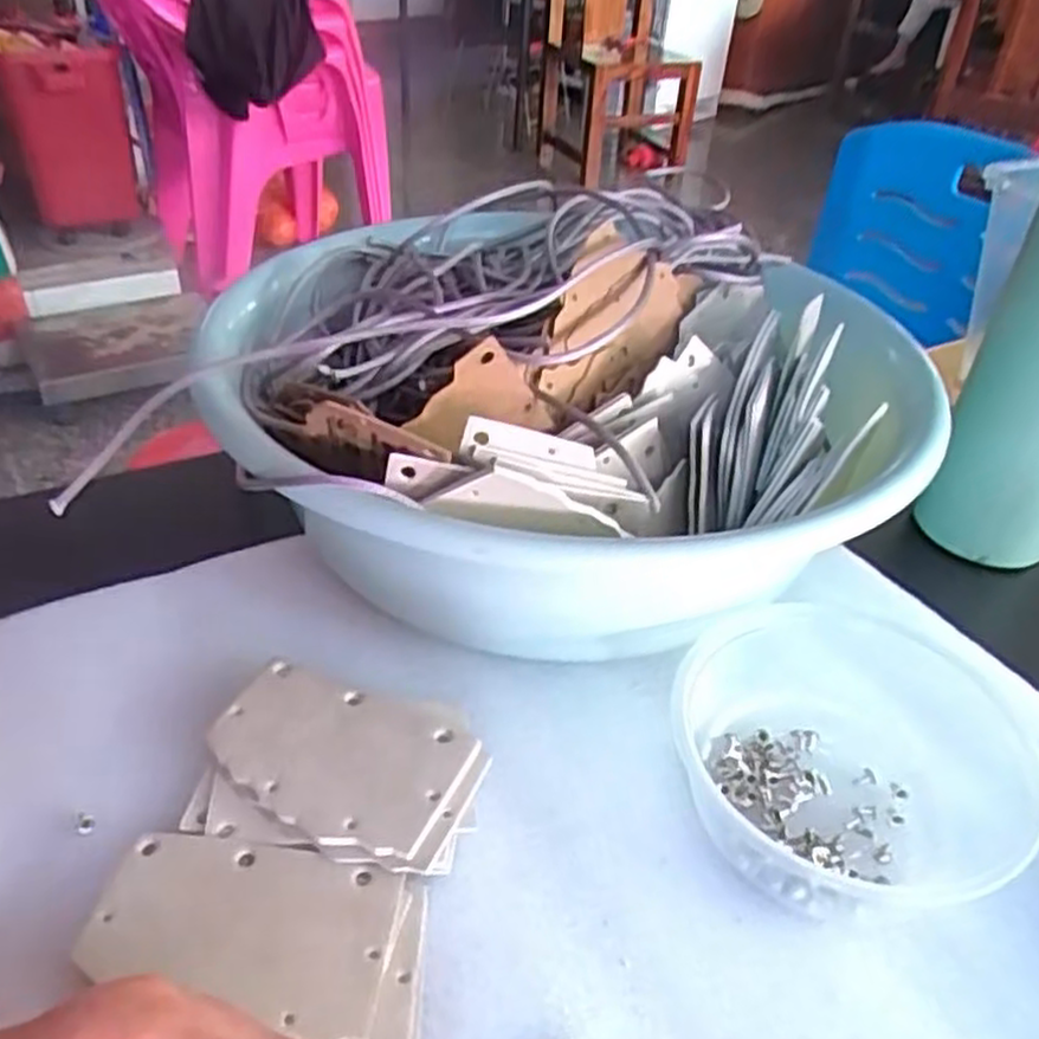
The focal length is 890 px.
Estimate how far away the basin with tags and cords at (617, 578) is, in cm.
38.6
